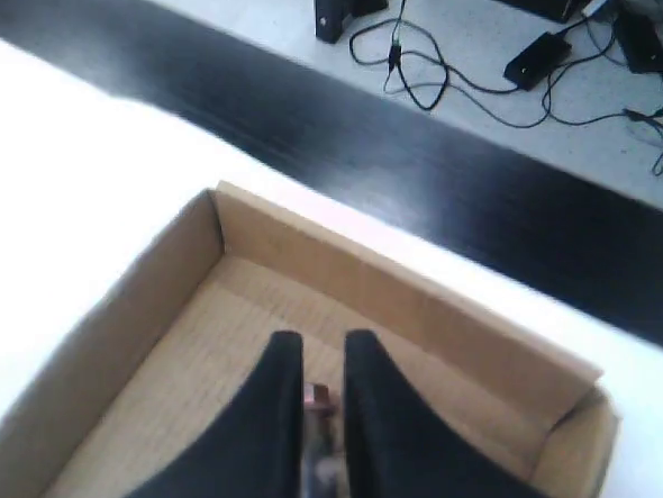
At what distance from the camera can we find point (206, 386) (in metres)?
0.203

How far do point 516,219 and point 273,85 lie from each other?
0.130m

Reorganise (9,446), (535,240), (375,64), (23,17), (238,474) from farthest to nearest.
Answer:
1. (375,64)
2. (23,17)
3. (535,240)
4. (9,446)
5. (238,474)

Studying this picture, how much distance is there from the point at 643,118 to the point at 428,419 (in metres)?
1.305

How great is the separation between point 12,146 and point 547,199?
0.241 m

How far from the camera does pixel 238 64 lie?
27.2cm

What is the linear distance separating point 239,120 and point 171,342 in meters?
0.107

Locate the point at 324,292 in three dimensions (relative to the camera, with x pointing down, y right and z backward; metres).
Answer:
(0.017, -0.003, -0.214)

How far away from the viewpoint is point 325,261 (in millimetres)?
196

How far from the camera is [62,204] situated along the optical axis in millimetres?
237

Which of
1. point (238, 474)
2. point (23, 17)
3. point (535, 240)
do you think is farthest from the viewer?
point (23, 17)

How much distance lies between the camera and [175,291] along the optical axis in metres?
0.217

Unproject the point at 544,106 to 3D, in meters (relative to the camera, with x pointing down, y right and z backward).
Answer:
(-0.311, 0.464, -1.195)

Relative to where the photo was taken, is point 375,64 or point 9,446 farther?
point 375,64

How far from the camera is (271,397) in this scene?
89mm

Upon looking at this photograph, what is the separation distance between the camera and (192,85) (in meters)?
0.266

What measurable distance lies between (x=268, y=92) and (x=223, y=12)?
118.9 cm

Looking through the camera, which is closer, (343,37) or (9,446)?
(9,446)

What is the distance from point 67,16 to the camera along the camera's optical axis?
291 mm

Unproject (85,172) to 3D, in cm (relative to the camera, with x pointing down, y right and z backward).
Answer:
(-3.4, -11.0, -24.4)

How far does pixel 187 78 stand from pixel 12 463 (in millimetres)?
179

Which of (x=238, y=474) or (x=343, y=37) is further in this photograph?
(x=343, y=37)

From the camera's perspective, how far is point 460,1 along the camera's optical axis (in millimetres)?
1354
